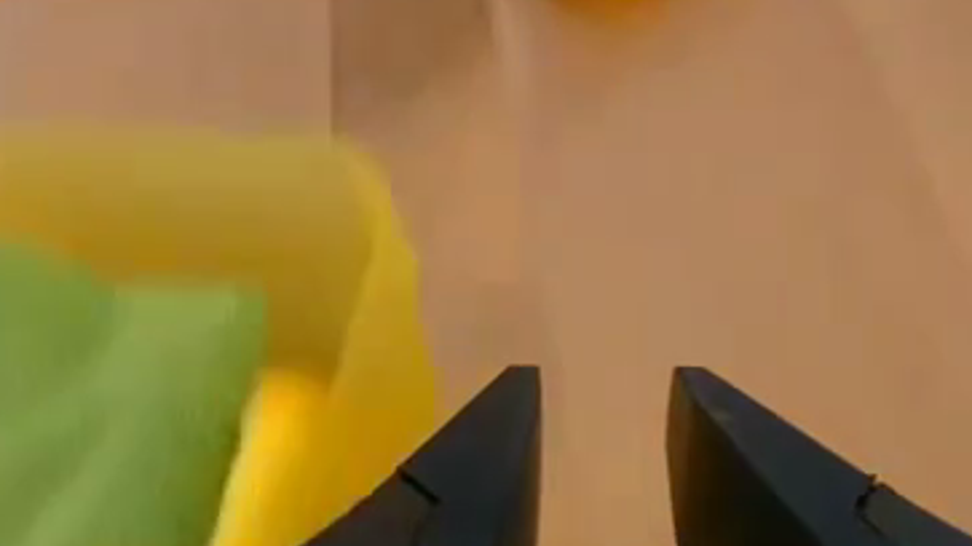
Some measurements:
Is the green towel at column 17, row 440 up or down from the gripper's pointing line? Down
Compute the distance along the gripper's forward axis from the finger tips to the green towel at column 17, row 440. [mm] 58 millimetres
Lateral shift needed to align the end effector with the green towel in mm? Left by 116 millimetres
